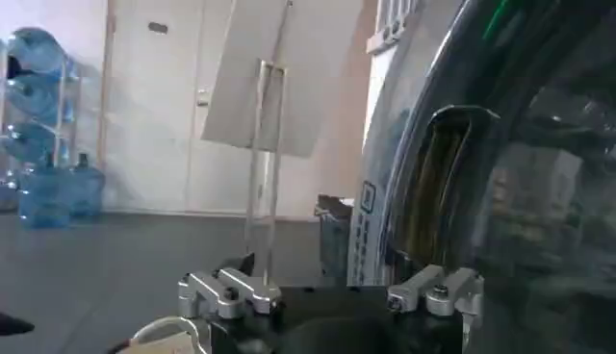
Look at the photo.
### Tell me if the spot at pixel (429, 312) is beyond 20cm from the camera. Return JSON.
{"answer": false}

